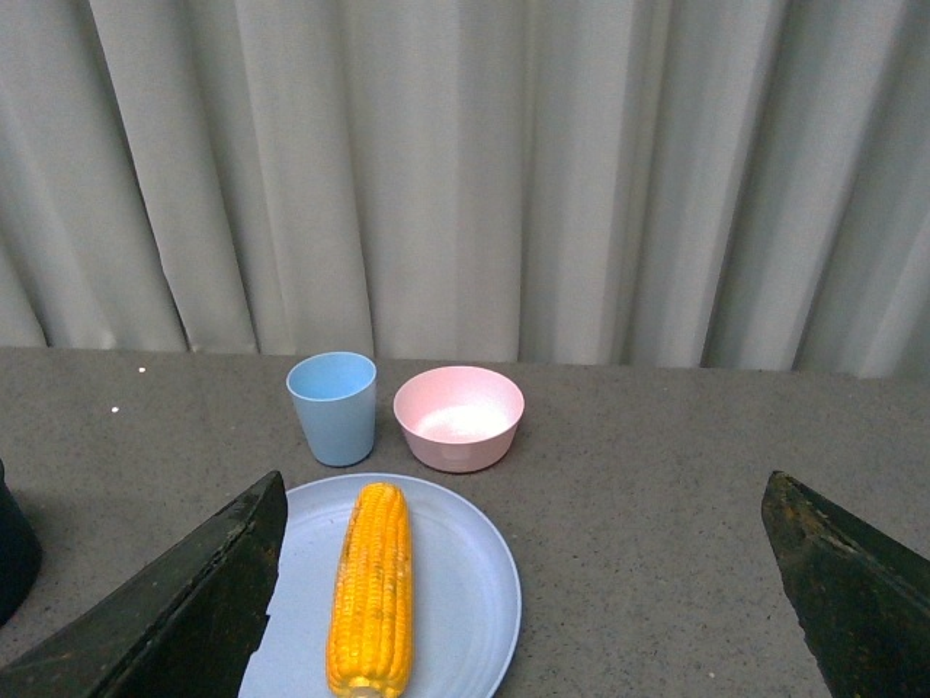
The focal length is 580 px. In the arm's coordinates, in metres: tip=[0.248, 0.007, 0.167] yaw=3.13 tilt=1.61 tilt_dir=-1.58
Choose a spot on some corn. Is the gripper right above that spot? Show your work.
Corn: at (369, 646)
Going straight down, the gripper lands: below the picture
Error right in the picture ~ -0.070 m
Error up in the picture ~ 0.133 m
Picture right, in the arm's axes = (cos(yaw), sin(yaw)) = (cos(3.13), sin(3.13)) = (-1.000, 0.012)
Picture up, in the arm's axes = (-sin(yaw), cos(yaw)) = (-0.012, -1.000)
Move = error right * picture right + error up * picture up = -0.070 * (-1.000, 0.012) + 0.133 * (-0.012, -1.000) = (0.068, -0.134) m
New position = tip + move = (0.248, 0.007) + (0.068, -0.134) = (0.316, -0.127) m
Distance to move = sqrt(0.068**2 + (-0.134)**2) = 0.150 m
Lined up (within 0.02 m)? 0.150 >= 0.02, so no
